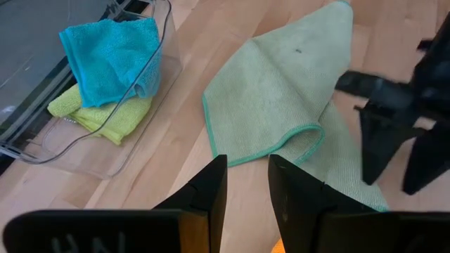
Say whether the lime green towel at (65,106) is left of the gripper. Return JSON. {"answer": true}
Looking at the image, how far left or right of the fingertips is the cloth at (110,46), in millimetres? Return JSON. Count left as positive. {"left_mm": 182}
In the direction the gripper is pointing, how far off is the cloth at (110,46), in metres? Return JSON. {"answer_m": 0.255}
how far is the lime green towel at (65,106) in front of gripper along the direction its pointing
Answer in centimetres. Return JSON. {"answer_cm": 22.4}
